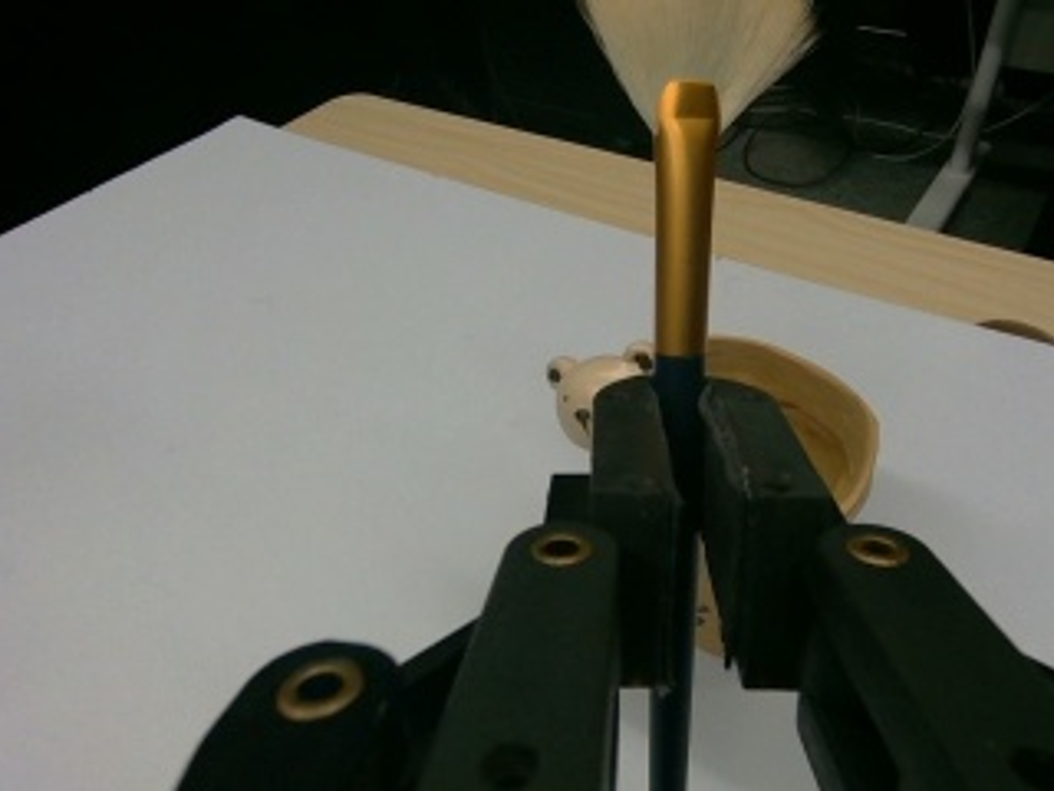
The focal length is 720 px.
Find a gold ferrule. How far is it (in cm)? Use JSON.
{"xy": [690, 110], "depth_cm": 8.1}
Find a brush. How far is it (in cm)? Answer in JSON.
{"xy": [699, 54], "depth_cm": 8.3}
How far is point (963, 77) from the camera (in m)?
1.729
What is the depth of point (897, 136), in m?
1.711
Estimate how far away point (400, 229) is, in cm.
41.6
